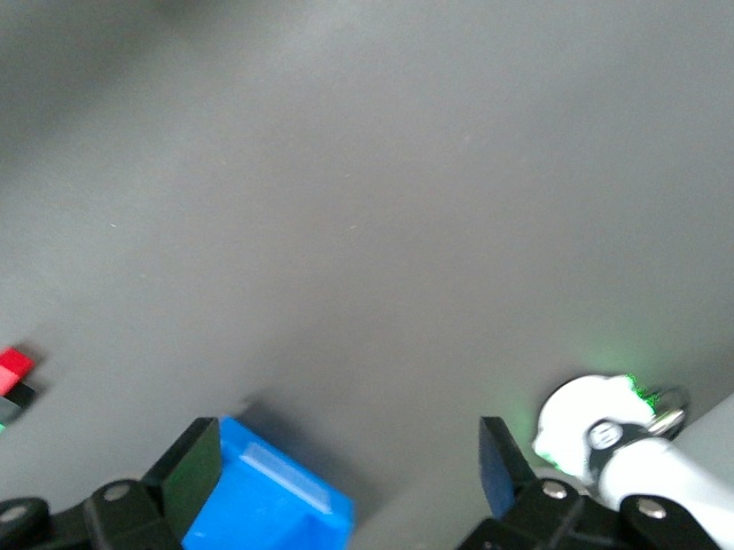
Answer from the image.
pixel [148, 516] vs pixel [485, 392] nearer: pixel [148, 516]
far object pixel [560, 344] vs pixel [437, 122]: pixel [560, 344]
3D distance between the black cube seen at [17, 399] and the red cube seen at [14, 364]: 5.4 centimeters
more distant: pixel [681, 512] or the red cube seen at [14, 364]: the red cube seen at [14, 364]
